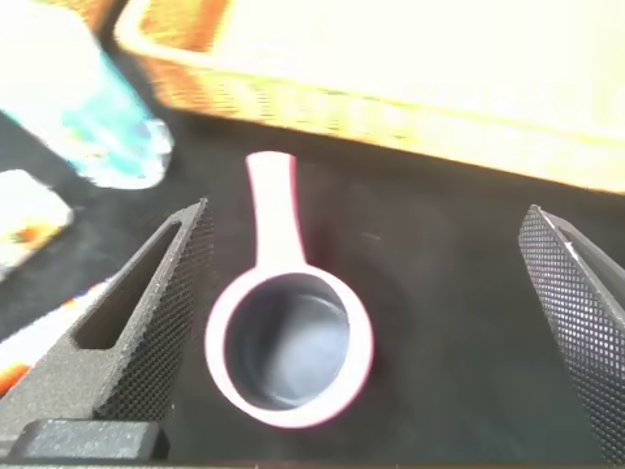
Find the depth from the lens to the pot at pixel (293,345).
28.8 cm
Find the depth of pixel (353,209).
31.6 cm
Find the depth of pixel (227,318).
24.7 cm
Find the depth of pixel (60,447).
6.3 cm
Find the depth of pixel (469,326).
27.7 cm
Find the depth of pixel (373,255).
30.2 cm
